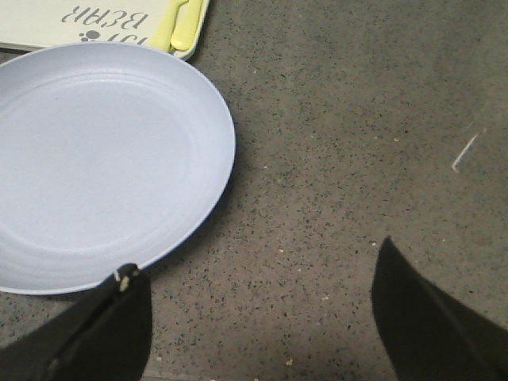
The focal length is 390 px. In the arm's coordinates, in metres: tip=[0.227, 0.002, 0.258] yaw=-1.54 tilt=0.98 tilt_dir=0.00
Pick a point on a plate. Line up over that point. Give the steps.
Plate: at (117, 134)
Spot straight below the gripper: (252, 377)
Offset right in the picture ~ -0.112 m
Offset up in the picture ~ 0.183 m
Picture right, in the arm's axes = (cos(yaw), sin(yaw)) = (cos(-1.54), sin(-1.54)) = (0.031, -1.000)
Picture up, in the arm's axes = (-sin(yaw), cos(yaw)) = (1.000, 0.031)
Move = offset right * picture right + offset up * picture up = -0.112 * (0.031, -1.000) + 0.183 * (1.000, 0.031) = (0.180, 0.118) m
Goal = tip + move = (0.227, 0.002) + (0.180, 0.118) = (0.407, 0.120) m
Length of the move = sqrt(0.180**2 + 0.118**2) = 0.215 m
Lined up already (within 0.02 m)? 0.215 >= 0.02, so no
